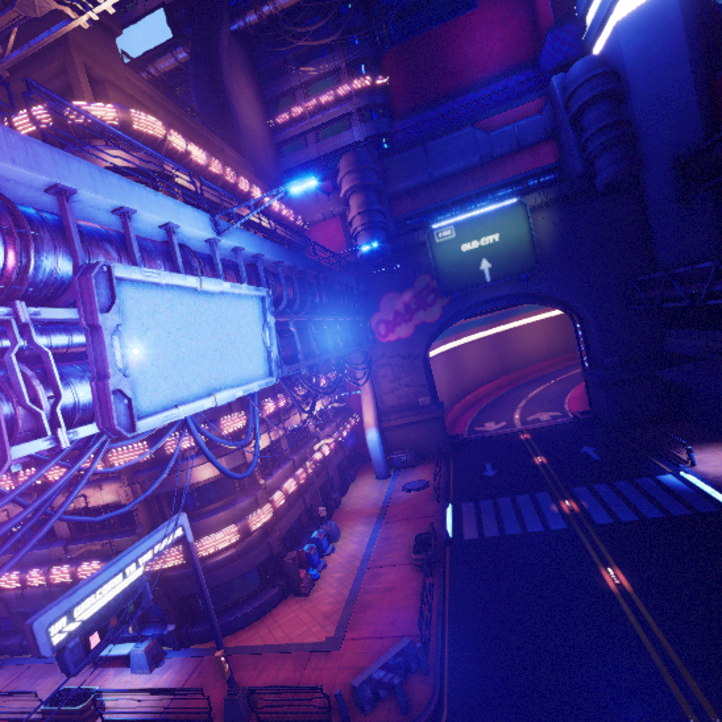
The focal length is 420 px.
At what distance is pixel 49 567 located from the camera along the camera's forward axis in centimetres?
1800

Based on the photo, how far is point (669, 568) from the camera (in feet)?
53.8

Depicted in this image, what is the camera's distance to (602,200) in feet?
107

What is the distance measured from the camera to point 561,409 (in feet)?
140

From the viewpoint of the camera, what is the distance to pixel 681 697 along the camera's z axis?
11283 millimetres

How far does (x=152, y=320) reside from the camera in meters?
8.34

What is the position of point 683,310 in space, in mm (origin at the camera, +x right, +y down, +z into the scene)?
(20650, -3155, 28666)

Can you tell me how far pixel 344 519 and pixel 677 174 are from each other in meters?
31.3

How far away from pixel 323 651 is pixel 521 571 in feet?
29.6

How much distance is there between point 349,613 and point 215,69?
133 feet

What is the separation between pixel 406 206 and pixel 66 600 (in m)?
35.6

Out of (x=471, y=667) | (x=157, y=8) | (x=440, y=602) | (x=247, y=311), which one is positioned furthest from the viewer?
(x=157, y=8)

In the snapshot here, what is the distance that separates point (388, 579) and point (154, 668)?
1074cm

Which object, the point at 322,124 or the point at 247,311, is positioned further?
the point at 322,124

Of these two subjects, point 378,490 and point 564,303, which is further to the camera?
point 564,303

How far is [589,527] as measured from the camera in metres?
20.4

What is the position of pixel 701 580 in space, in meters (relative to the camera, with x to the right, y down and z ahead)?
(12.18, 7.92, 15.43)

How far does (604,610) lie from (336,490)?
67.5ft

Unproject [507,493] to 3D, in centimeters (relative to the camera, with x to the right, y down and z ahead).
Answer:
(905, 829, 2631)

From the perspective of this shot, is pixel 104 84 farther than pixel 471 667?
Yes

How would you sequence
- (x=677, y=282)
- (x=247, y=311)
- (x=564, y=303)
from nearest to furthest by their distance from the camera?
1. (x=247, y=311)
2. (x=677, y=282)
3. (x=564, y=303)

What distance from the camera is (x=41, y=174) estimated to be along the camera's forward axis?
271 inches

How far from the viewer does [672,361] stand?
3138 centimetres
